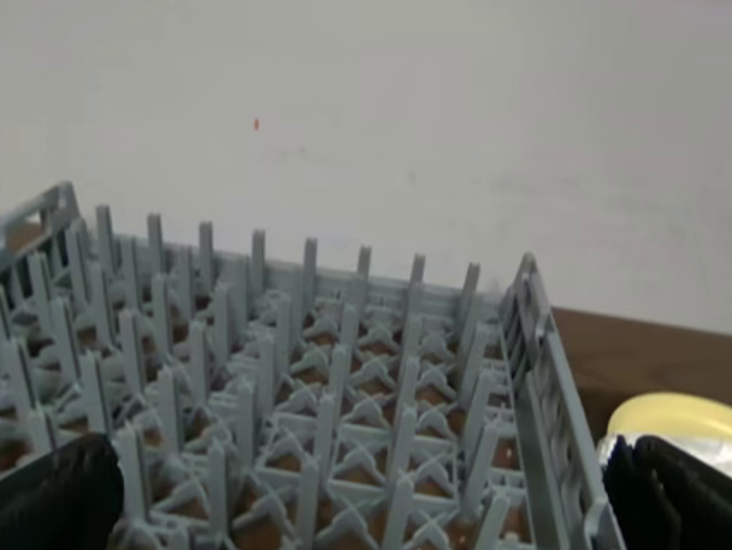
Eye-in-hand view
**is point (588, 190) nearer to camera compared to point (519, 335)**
No

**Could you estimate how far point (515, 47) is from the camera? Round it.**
Around 54cm

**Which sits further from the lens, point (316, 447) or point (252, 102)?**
Point (252, 102)

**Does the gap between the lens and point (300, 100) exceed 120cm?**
No

